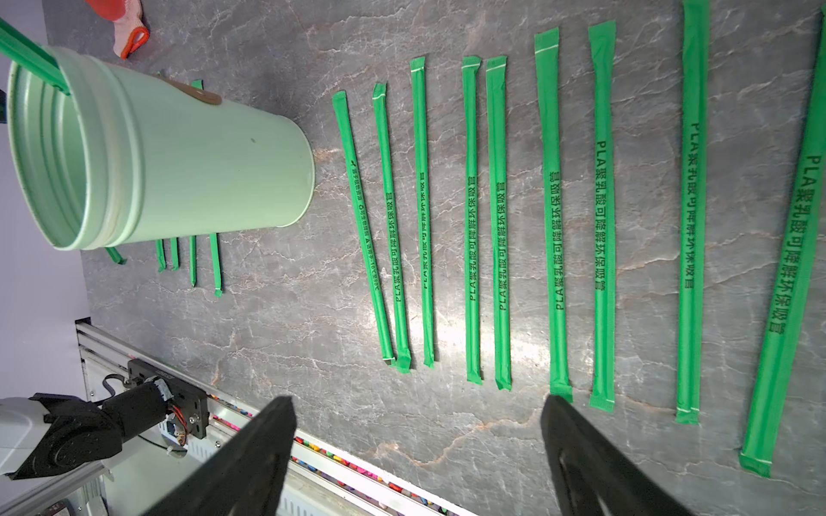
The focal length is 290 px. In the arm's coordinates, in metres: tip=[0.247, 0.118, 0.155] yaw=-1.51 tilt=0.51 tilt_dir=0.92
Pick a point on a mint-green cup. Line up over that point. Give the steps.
Mint-green cup: pixel (139, 164)
Where the gripper would land: (489, 295)
Error right in the image ≈ -0.172 m
Error up in the image ≈ 0.086 m
Image right, in the arm's axes = (cos(yaw), sin(yaw)) = (cos(-1.51), sin(-1.51)) = (0.061, -0.998)
Image up, in the arm's axes = (-sin(yaw), cos(yaw)) = (0.998, 0.061)
Move = error right * image right + error up * image up = -0.172 * (0.061, -0.998) + 0.086 * (0.998, 0.061) = (0.075, 0.177) m
Target = tip + move = (0.247, 0.118) + (0.075, 0.177) = (0.322, 0.295) m
Distance to move = sqrt(0.075^2 + 0.177^2) = 0.192 m
Lined up before moving (within 0.02 m)? 0.192 >= 0.02, so no
